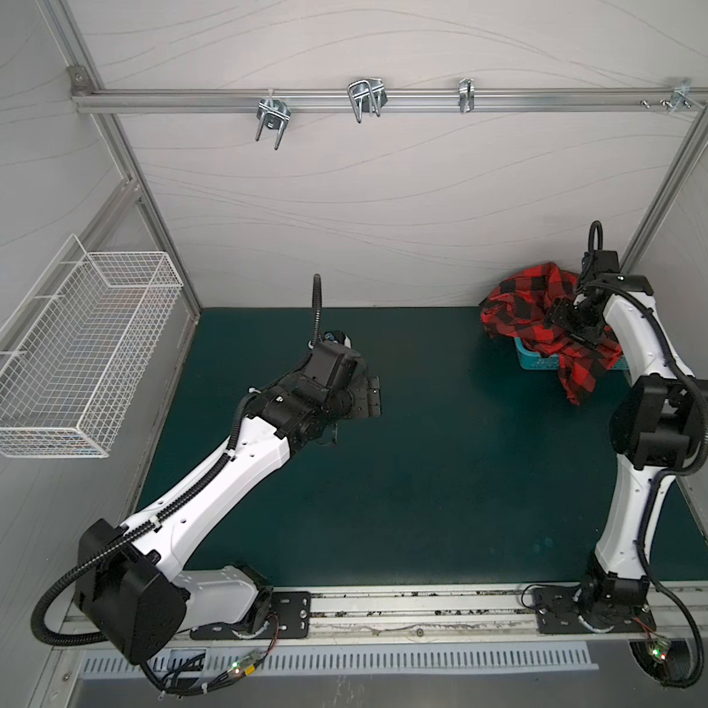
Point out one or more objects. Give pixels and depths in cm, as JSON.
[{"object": "metal clip hook", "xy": [466, 101], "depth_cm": 80.3}, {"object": "aluminium corner frame post", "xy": [81, 77], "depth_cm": 78.6}, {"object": "metal bracket hook", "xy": [683, 94], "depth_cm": 78.7}, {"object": "white wire basket", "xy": [43, 379], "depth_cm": 67.5}]
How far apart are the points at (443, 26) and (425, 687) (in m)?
1.109
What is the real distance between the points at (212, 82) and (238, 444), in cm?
72.6
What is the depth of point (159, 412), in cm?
108.1
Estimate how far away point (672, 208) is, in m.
1.015
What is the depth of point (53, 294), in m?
0.701
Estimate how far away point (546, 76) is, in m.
0.816
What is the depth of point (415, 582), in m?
0.788
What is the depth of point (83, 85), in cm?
78.9
